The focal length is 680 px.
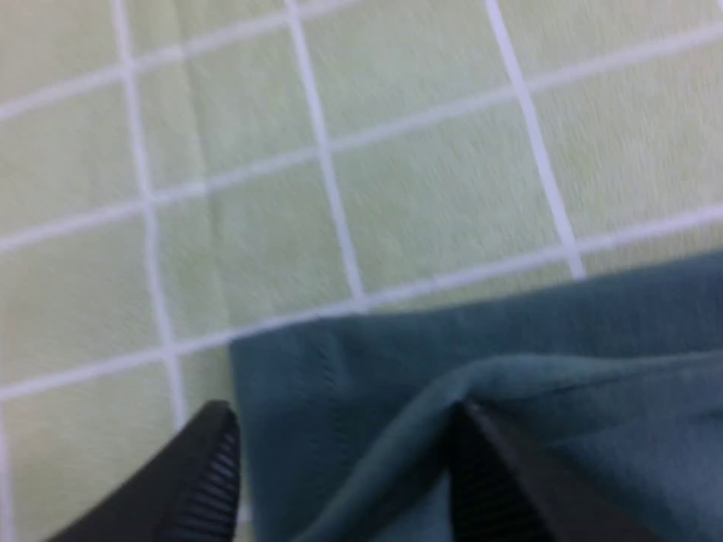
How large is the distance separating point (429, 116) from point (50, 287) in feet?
0.343

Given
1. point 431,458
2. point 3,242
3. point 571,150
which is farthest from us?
point 3,242

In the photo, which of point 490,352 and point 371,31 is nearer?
point 490,352

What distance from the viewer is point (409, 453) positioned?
0.443 ft

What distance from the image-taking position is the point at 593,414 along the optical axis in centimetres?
13.1

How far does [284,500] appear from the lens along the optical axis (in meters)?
0.145

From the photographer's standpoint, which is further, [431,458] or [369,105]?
[369,105]

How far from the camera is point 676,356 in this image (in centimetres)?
13.8

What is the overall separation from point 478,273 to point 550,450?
4.0 centimetres

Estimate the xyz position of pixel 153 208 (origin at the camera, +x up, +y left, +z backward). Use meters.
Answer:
(0.016, 0.053, -0.172)

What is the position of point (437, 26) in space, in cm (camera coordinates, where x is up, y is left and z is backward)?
(6.0, -1.9, -17.0)

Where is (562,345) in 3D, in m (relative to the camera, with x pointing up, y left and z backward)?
(-0.015, -0.042, -0.143)

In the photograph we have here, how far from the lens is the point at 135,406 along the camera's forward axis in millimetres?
159

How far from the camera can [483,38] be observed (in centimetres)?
16.6

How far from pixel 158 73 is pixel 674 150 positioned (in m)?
0.129

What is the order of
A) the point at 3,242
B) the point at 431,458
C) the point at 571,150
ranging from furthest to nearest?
the point at 3,242 > the point at 571,150 > the point at 431,458

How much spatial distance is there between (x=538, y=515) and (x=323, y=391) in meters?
0.076

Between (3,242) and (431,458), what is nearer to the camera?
(431,458)

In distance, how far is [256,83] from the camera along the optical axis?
17.5 centimetres

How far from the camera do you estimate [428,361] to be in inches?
5.80

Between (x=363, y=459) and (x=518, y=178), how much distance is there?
7.1cm

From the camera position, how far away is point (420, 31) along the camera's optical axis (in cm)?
17.0

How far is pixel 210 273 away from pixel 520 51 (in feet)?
0.298
